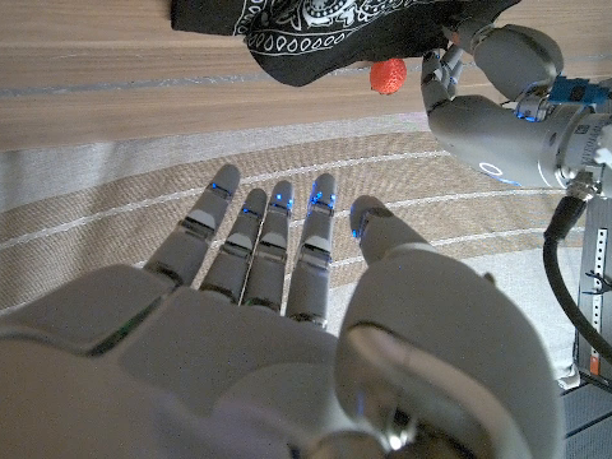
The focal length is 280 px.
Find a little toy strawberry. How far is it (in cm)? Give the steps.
Pixel: (386, 77)
Endpoints: (370, 76), (406, 76)
Apparent span = 406 - 370 = 36 px
Real span ≈ 4.2 cm
Distance = focal length · real span / apparent span = 280 · 4.2 / 36 = 32.7 cm
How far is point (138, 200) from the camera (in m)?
0.584
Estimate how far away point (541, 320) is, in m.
0.902
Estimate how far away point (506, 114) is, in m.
0.228
